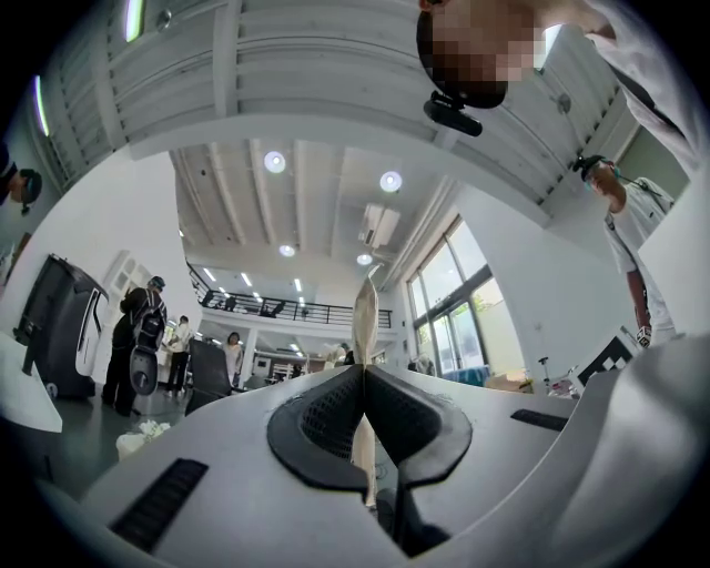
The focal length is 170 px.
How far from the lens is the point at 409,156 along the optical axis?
1.157m

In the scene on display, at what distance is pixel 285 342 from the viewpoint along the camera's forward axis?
21.227 ft

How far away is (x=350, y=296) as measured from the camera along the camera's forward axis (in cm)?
671.2

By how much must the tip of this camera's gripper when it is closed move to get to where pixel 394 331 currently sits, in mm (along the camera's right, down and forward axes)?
(1310, 1806, 6205)

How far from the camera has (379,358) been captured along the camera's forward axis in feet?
24.045

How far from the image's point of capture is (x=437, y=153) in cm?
110.8

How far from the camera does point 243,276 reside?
6.186m

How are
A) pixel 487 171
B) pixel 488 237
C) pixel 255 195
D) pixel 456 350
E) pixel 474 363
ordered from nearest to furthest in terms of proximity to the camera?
pixel 487 171, pixel 488 237, pixel 474 363, pixel 456 350, pixel 255 195

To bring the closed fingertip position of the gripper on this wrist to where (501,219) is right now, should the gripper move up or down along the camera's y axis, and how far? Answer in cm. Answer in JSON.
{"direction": "up", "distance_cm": 120.4}

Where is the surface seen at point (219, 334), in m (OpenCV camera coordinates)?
(-6.069, 2.201, 5.799)

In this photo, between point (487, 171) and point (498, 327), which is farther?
point (498, 327)

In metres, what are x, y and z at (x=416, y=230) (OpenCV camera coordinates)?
(1.669, -1.587, 4.737)

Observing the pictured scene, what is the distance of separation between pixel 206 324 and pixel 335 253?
6072 mm

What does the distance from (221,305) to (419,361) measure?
300.53 inches

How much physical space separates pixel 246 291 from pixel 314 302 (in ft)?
11.107

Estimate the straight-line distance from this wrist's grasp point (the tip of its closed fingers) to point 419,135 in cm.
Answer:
177.9

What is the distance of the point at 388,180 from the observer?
3.667 meters

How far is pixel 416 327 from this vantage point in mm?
5434

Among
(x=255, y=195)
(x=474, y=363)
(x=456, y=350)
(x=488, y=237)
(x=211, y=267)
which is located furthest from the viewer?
(x=211, y=267)

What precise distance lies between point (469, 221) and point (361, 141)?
317.2 centimetres

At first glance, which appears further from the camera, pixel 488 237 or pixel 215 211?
pixel 215 211

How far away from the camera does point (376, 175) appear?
4.409m

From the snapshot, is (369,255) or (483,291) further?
(369,255)

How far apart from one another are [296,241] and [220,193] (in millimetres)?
3432

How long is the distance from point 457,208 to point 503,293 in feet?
7.701

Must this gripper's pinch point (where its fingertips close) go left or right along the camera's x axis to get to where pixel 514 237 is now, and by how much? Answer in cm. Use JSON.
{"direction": "right", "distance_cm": 251.1}

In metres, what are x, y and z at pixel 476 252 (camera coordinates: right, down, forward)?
(2.636, -0.706, 3.347)
